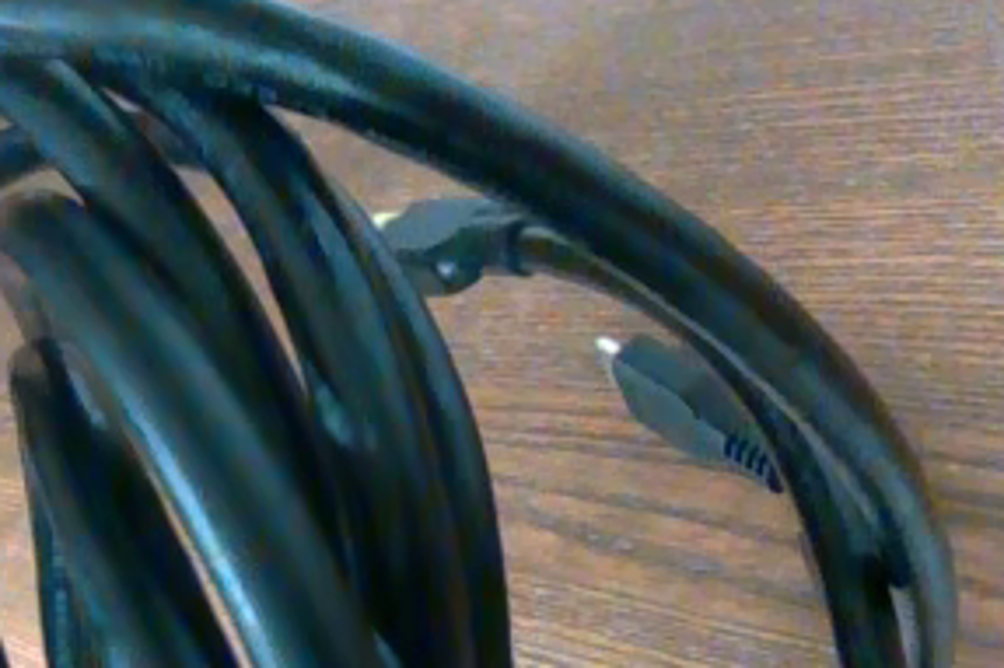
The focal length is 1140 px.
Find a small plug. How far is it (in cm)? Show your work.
Location: (680, 400)
Endpoints: (621, 343), (762, 484)
Span in the image = √((762 - 621)² + (484 - 343)²) = 199 px
Physical span ≈ 4.1 cm
Depth = focal length · physical span / span in the image = 1140 · 4.1 / 199 = 23.5 cm
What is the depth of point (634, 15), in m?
0.29
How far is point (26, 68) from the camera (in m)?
0.09
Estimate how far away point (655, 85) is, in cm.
27.5
